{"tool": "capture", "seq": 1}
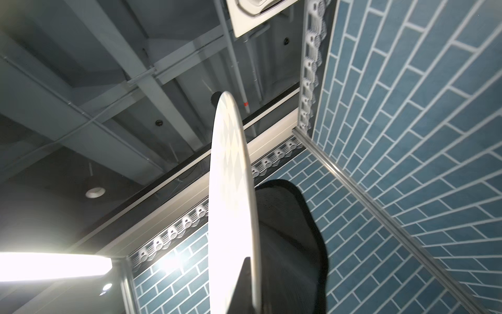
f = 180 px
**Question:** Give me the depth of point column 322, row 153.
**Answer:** approx. 82.1 cm

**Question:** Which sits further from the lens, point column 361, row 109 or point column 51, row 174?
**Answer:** point column 51, row 174

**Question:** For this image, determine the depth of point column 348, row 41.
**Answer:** approx. 43.4 cm

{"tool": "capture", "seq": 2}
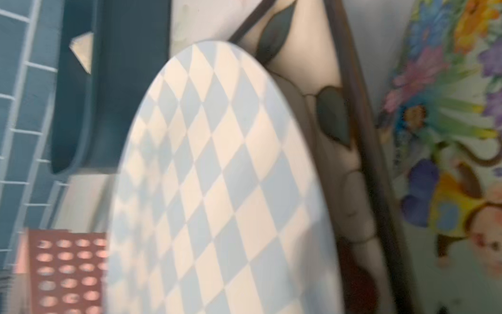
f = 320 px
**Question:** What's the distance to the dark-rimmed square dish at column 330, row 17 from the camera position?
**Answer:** approx. 11.5 cm

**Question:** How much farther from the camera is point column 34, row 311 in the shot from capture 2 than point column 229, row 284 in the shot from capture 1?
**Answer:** 14.6 cm

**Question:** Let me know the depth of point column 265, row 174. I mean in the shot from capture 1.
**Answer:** approx. 82.5 cm

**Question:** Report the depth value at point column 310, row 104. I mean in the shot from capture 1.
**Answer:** approx. 70.0 cm

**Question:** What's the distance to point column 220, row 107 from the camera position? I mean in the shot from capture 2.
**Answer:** approx. 16.3 cm

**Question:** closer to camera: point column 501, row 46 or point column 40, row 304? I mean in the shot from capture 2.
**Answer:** point column 501, row 46

